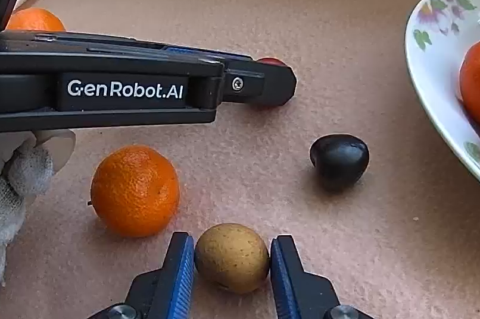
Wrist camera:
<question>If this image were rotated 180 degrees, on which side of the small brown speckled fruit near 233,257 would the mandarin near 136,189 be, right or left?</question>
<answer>right</answer>
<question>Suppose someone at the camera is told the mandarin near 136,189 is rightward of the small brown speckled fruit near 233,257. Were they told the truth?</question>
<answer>no</answer>
